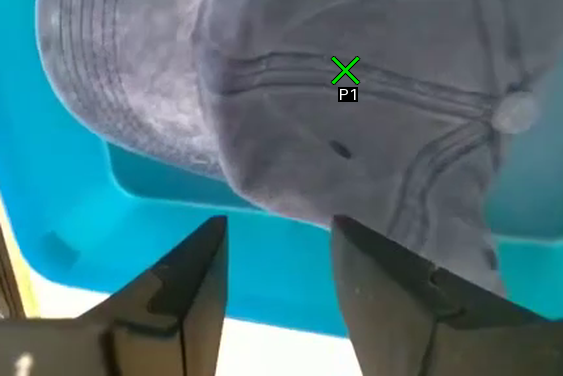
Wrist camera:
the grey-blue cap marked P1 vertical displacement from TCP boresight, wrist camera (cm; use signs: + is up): 3
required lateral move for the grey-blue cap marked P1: right
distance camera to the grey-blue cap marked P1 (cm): 15
